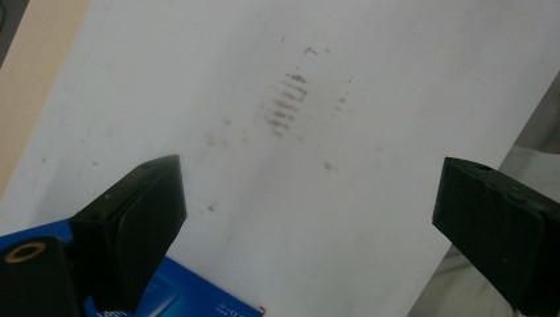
distance from the white sheet at (369, 85) to the point at (379, 213) - 14.3cm
the white sheet at (369, 85) observed depth - 31.6cm
the point at (255, 157) depth estimate - 33.1cm
line length the point at (260, 205) to the point at (250, 275) - 8.5cm
which farther the point at (398, 23) or the point at (510, 168) - The point at (510, 168)
